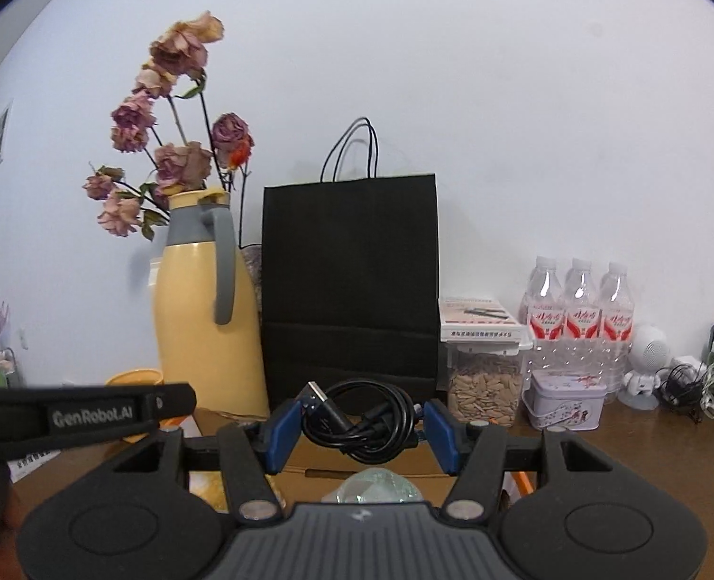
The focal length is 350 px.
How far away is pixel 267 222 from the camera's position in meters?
0.494

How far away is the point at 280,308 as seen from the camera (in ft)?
1.646

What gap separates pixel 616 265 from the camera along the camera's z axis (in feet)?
1.430

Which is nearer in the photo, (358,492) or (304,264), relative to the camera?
(358,492)

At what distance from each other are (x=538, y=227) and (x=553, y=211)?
37mm

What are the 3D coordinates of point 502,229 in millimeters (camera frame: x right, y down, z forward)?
(224, -97, 509)

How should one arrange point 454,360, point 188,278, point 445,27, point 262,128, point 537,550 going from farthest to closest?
point 262,128, point 445,27, point 454,360, point 188,278, point 537,550

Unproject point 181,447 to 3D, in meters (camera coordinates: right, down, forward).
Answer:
(-0.045, 0.039, 0.076)

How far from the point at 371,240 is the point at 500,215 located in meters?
0.216

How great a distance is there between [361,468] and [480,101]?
547 millimetres

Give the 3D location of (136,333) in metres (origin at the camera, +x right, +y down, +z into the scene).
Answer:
(-0.543, 0.094, 0.741)

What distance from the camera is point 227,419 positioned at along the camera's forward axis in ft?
1.116

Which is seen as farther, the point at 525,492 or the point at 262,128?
the point at 262,128

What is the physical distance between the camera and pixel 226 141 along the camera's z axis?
401mm

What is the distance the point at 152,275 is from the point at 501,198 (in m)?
0.553

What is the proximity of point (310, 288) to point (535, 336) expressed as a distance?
13.04 inches

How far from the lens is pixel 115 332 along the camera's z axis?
0.765 meters

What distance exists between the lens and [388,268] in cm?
44.9

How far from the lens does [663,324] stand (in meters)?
0.442

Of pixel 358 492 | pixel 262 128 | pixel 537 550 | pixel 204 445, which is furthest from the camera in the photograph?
pixel 262 128

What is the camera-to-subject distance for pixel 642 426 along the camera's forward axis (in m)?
0.357

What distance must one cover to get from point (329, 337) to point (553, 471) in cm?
43.2

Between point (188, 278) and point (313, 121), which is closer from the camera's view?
point (188, 278)
